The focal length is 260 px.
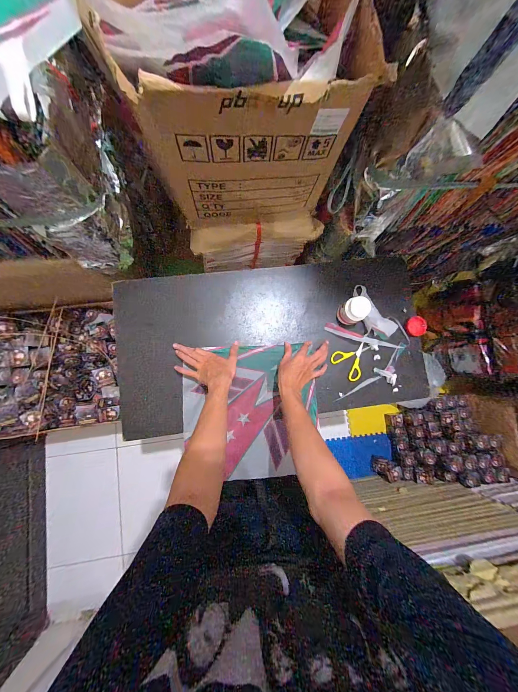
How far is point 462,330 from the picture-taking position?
1.151m

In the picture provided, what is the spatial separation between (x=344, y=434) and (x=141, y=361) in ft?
3.720

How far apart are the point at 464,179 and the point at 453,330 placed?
2.630ft

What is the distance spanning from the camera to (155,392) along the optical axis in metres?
0.639

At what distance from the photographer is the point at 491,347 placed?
3.472 feet

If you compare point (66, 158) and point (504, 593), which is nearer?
point (66, 158)

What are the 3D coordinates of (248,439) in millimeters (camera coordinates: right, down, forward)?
(-27, 231, 628)

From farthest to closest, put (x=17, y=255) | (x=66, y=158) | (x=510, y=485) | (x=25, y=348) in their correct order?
(x=510, y=485), (x=25, y=348), (x=17, y=255), (x=66, y=158)

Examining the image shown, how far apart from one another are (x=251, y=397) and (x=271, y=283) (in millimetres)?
300

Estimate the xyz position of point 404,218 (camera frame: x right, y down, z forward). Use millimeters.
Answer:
(402, -351, 704)

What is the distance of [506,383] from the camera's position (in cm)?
108.7

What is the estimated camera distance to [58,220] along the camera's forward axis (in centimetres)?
51.9

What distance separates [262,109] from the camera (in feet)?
1.379

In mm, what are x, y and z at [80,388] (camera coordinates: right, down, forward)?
(-634, 149, 905)

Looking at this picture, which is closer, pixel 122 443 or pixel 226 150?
pixel 226 150

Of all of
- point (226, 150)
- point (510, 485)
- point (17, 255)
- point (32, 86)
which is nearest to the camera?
point (32, 86)

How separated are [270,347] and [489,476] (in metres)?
1.227

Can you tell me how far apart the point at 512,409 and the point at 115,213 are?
5.351ft

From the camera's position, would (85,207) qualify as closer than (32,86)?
No

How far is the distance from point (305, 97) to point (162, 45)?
218mm

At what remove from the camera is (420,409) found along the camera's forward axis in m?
1.272

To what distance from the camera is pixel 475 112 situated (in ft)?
1.203

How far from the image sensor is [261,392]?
0.644 meters
